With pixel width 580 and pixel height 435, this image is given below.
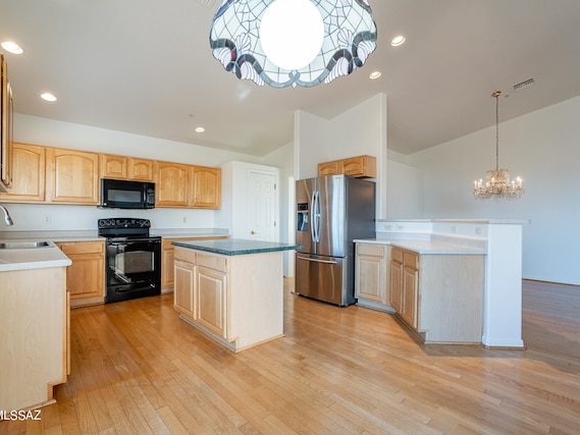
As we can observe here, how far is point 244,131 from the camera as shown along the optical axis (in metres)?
4.82

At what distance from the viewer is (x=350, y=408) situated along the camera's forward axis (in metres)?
1.71

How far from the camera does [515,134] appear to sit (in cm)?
594

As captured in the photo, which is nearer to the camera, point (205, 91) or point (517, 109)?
point (205, 91)

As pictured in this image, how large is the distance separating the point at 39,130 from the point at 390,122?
576 cm

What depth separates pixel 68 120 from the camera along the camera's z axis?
380cm

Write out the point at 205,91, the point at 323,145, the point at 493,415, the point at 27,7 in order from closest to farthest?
the point at 493,415 → the point at 27,7 → the point at 205,91 → the point at 323,145

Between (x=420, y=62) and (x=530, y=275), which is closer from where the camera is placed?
(x=420, y=62)

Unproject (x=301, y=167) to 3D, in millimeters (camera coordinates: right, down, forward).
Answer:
(166, -811, 4446)

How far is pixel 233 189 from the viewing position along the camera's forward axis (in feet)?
16.0

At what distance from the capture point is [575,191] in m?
5.30

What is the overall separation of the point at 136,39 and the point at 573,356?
4875 mm

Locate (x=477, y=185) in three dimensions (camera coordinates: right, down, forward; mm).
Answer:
(3570, -608, 5413)

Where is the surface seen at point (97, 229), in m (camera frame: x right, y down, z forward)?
(-2.98, 0.19, 4.08)

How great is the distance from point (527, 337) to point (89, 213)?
5711 millimetres

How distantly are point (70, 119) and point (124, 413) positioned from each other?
4.01 m

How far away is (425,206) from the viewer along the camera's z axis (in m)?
7.46

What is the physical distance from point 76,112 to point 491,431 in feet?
17.1

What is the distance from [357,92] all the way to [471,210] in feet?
14.4

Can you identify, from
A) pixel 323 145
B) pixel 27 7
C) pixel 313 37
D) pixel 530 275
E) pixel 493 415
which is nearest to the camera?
pixel 313 37

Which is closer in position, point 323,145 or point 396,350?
point 396,350

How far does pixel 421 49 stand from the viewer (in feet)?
11.1

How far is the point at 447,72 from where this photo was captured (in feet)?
13.0
